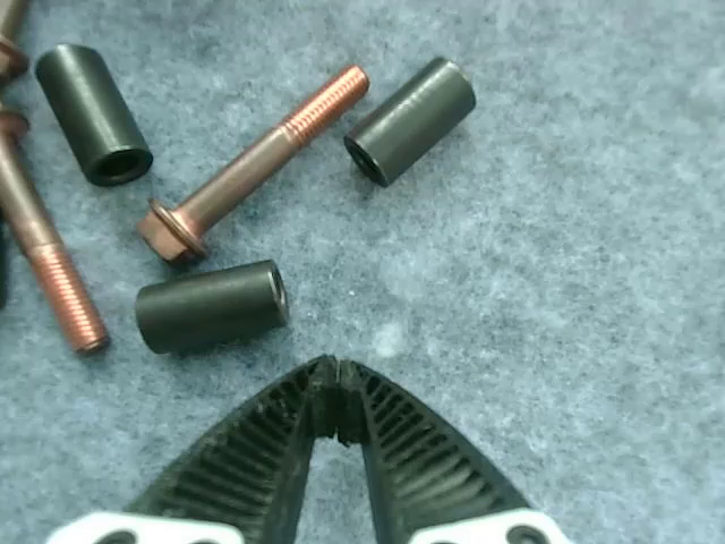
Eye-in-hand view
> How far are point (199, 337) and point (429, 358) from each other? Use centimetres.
5.9 cm.
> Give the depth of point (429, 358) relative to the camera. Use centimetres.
13.7 cm.
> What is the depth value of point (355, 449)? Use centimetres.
13.2 cm.
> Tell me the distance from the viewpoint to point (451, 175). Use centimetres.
14.5 cm.
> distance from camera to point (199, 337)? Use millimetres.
126 mm.
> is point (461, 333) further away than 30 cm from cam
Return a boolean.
False
